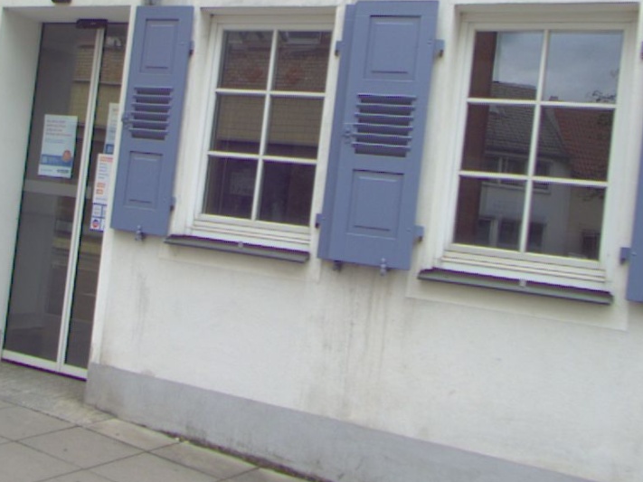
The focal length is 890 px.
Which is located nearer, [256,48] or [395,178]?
[395,178]

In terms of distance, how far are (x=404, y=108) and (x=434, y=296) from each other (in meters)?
0.93

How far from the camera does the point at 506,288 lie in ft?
14.8

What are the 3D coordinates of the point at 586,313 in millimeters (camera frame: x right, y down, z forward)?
(1223, 319, 4384)

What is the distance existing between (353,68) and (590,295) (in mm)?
1596

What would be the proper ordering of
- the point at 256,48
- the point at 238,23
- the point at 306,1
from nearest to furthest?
1. the point at 306,1
2. the point at 238,23
3. the point at 256,48

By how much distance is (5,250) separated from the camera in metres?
6.12

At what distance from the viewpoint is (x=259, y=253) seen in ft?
16.9

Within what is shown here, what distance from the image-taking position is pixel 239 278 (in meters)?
5.07

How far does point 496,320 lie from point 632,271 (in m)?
0.66

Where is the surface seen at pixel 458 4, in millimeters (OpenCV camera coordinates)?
(694, -1175, 4668)

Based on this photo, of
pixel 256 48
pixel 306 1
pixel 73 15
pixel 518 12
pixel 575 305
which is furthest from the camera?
pixel 256 48

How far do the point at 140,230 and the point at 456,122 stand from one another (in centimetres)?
191

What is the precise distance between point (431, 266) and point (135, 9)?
7.89ft

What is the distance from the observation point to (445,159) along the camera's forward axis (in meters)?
4.71

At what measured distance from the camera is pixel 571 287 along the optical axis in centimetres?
455

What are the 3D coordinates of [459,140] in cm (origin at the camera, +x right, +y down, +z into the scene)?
(72, -51, 481)

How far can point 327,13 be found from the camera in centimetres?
502

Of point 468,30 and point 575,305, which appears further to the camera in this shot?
point 468,30

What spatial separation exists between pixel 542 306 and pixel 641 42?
1311mm

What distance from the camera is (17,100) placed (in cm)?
608

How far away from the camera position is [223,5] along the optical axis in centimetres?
521
